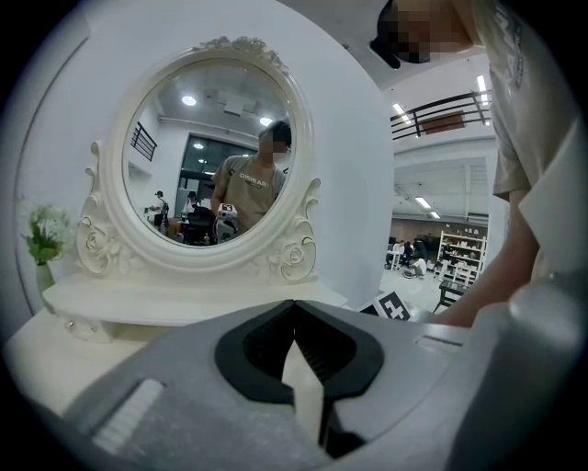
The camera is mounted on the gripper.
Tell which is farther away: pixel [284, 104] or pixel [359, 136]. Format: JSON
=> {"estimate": "pixel [359, 136]"}
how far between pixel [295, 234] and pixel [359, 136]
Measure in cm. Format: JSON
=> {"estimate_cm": 54.1}
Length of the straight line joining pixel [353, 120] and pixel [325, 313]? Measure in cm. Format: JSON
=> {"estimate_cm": 72.6}
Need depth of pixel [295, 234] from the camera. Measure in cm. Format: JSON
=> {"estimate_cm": 38.8}
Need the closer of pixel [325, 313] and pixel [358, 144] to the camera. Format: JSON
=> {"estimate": "pixel [325, 313]"}
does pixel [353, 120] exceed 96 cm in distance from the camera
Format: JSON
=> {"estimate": false}
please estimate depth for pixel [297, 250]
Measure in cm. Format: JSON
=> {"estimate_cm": 37.8}
